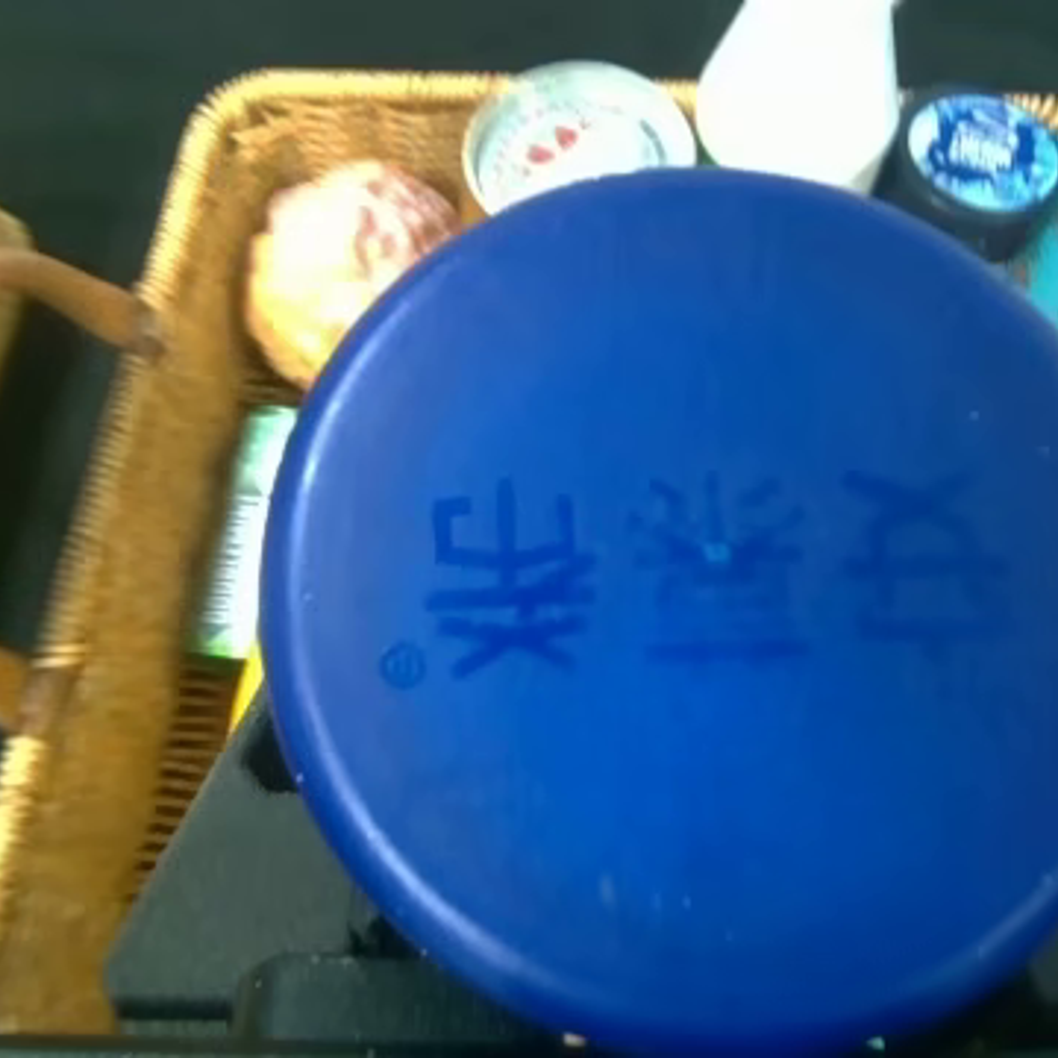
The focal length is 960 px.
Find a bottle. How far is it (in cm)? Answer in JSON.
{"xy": [800, 98], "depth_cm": 24.2}
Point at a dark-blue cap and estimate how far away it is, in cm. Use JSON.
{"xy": [715, 571], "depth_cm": 6.5}
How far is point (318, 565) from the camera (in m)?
0.065
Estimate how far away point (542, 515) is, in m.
0.066
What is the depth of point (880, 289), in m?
0.071
